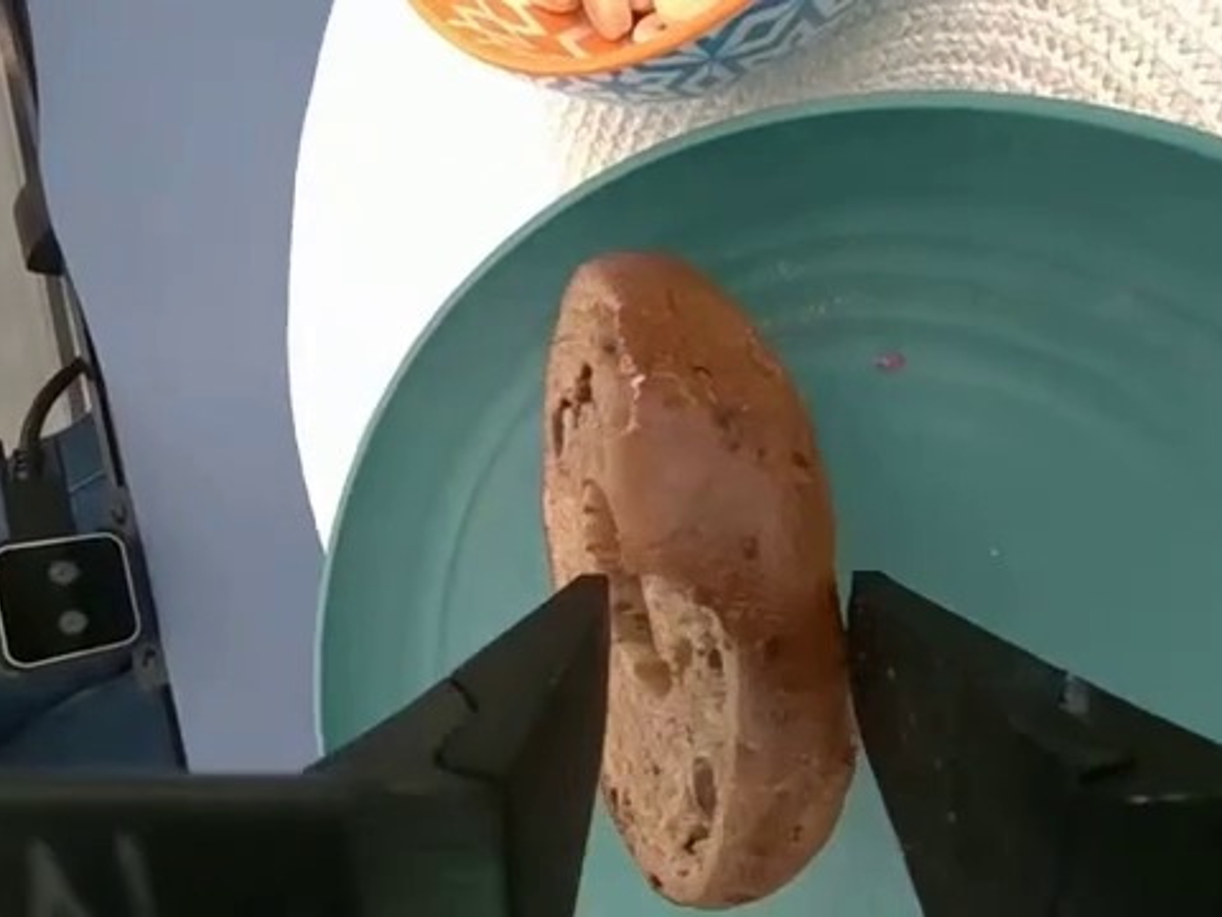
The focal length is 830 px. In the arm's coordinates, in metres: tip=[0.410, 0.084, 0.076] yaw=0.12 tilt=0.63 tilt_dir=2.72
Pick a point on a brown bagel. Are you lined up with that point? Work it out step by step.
Brown bagel: at (693, 533)
Spot straight below the gripper: (728, 601)
Gap right in the image ≈ 0.002 m
Gap up in the image ≈ 0.011 m
Image right, in the arm's axes = (cos(yaw), sin(yaw)) = (cos(0.12), sin(0.12)) = (0.993, 0.120)
Image up, in the arm's axes = (-sin(yaw), cos(yaw)) = (-0.120, 0.993)
Move = gap right · image right + gap up · image up = 0.002 · (0.993, 0.120) + 0.011 · (-0.120, 0.993) = (0.001, 0.011) m
Goal = tip + move = (0.410, 0.084) + (0.001, 0.011) = (0.411, 0.095) m
Distance to move = √(0.001² + 0.011²) = 0.011 m
Lined up (within 0.02 m)? 0.011 < 0.02, so yes
